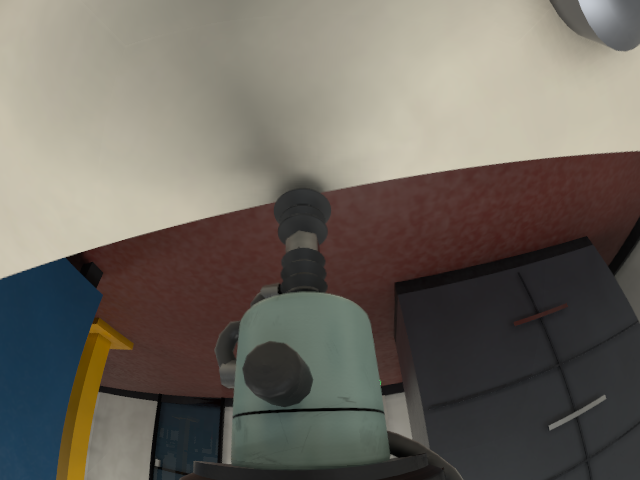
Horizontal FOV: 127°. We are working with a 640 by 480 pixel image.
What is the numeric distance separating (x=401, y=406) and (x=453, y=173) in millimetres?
2829

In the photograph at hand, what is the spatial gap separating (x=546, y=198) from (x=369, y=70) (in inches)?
58.69

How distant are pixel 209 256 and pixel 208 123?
4.122 feet

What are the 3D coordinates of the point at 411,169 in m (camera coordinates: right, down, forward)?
(0.040, -0.031, 0.120)

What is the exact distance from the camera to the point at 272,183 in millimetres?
122

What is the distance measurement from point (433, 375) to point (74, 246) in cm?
129.9

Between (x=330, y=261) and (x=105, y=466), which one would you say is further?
(x=105, y=466)

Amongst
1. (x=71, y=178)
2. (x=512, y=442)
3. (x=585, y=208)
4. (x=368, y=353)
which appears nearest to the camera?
(x=368, y=353)

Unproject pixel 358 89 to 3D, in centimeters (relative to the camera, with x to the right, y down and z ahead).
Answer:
(1.4, -5.4, 9.4)

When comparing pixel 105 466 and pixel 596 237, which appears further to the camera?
pixel 105 466

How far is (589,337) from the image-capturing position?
36.96 inches

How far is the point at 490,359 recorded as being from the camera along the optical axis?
106.5 centimetres

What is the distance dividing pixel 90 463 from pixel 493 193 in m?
5.923

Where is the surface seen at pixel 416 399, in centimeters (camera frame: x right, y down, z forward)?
(45.6, 75.3, 116.3)

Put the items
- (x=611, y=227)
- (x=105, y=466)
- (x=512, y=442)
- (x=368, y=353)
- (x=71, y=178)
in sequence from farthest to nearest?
1. (x=105, y=466)
2. (x=611, y=227)
3. (x=512, y=442)
4. (x=71, y=178)
5. (x=368, y=353)

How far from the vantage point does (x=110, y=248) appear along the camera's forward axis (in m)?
1.186

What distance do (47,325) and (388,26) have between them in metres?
1.515

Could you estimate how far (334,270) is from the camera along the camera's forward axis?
4.507 ft

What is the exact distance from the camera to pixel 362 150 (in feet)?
0.369

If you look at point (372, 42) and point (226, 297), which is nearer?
point (372, 42)

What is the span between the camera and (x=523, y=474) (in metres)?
0.667

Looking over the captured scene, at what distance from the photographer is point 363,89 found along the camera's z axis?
0.308ft

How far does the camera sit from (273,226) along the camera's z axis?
45.29 inches
